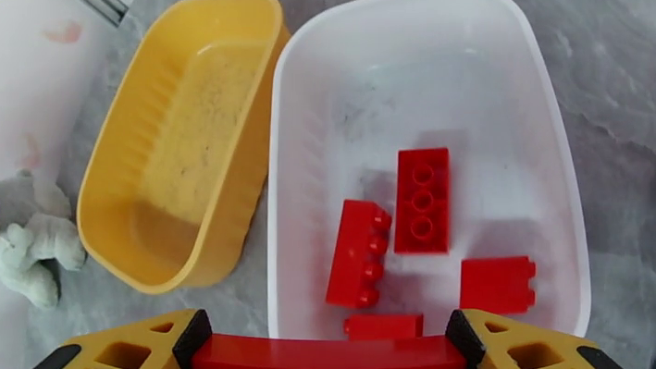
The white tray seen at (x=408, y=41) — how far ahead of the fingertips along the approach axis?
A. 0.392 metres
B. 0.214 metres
B

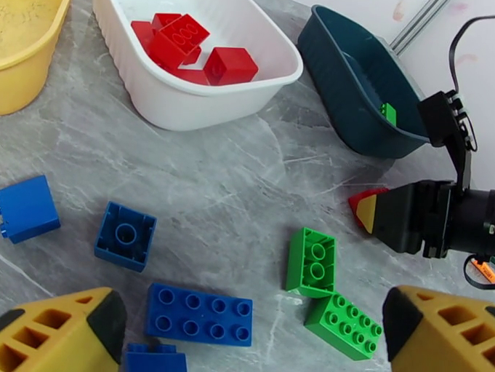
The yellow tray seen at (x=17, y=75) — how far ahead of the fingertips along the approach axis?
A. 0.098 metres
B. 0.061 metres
A

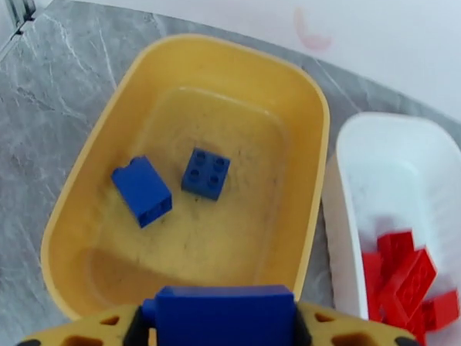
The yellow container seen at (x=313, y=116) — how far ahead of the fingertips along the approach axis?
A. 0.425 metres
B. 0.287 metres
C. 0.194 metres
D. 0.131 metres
C

